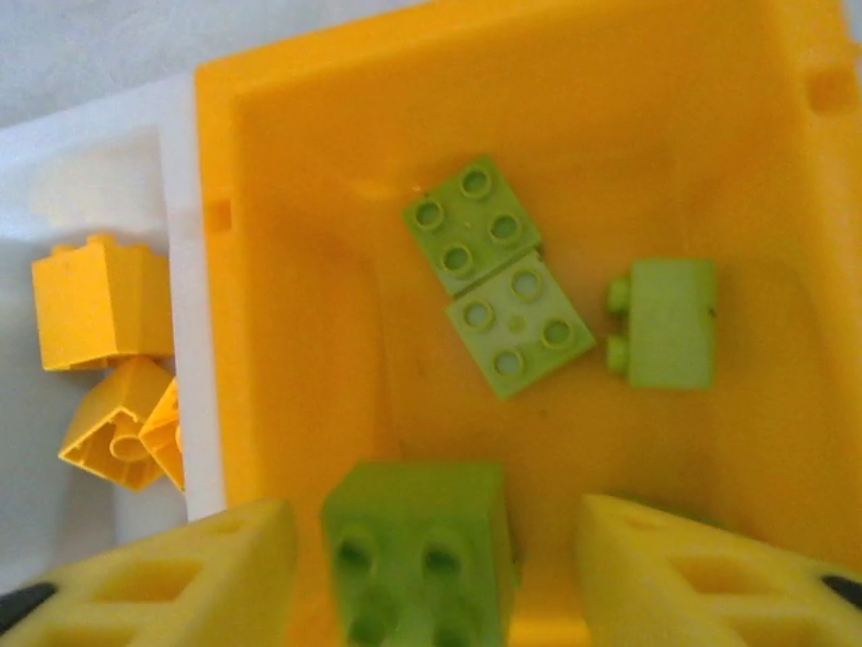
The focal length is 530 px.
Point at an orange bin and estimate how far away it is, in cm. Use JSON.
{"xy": [651, 127], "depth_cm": 13.9}
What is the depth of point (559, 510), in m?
0.162
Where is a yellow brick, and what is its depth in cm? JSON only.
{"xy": [103, 293], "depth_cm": 17.4}
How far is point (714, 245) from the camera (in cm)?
13.2
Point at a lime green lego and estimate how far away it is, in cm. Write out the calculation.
Location: (472, 225)
Endpoints: (424, 254), (517, 197)
Span in pixels = √((517 - 424)² + (254 - 197)²) = 109 px
Real span ≈ 3.1 cm
Depth = focal length × real span / span in pixels = 530 × 3.1 / 109 = 15.1 cm
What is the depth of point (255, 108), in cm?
11.1
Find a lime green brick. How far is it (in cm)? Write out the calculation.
Location: (519, 326)
Endpoints: (490, 278), (548, 371)
Span in pixels = √((548 - 490)² + (371 - 278)²) = 110 px
Real span ≈ 3.1 cm
Depth = focal length × real span / span in pixels = 530 × 3.1 / 110 = 14.9 cm
